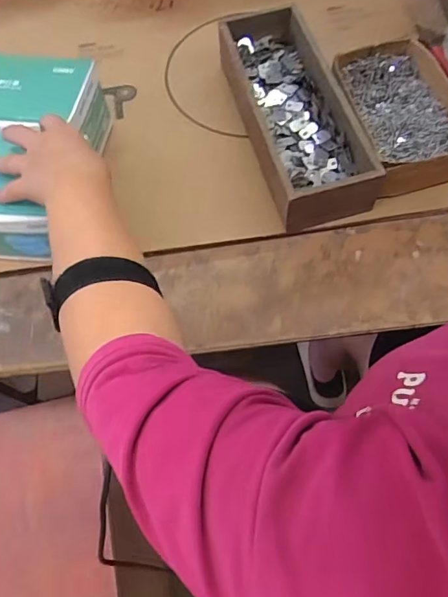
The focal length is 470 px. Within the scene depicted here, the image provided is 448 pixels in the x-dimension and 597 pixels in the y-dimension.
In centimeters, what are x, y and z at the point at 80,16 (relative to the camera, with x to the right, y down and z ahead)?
(-21.2, -41.8, 69.7)

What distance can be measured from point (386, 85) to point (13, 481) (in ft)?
2.281

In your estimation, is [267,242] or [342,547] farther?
[267,242]

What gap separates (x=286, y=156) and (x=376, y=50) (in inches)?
7.19

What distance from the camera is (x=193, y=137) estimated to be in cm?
57.8

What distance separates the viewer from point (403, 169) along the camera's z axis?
496 mm

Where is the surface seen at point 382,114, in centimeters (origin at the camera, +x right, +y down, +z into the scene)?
(18.6, -21.7, 55.9)

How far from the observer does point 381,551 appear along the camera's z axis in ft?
0.437

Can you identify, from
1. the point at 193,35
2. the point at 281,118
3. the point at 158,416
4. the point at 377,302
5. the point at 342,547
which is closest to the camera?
the point at 342,547

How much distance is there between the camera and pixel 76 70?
50.7 centimetres

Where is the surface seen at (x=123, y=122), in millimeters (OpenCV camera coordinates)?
(-126, -223, 596)

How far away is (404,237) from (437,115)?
142mm

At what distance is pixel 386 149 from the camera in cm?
52.2

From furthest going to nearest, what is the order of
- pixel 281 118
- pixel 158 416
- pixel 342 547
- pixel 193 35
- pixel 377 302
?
pixel 193 35 → pixel 281 118 → pixel 377 302 → pixel 158 416 → pixel 342 547

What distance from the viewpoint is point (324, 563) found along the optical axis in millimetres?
140

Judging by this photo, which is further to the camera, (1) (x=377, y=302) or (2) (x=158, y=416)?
(1) (x=377, y=302)

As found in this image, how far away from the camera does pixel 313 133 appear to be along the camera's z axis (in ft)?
1.776

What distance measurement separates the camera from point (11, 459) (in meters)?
0.642

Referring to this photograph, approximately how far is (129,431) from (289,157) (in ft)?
1.299

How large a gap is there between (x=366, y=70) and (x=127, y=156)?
0.309 meters

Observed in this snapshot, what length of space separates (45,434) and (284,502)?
570mm

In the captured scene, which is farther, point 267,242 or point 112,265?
point 267,242

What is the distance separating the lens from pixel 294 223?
51.3 centimetres
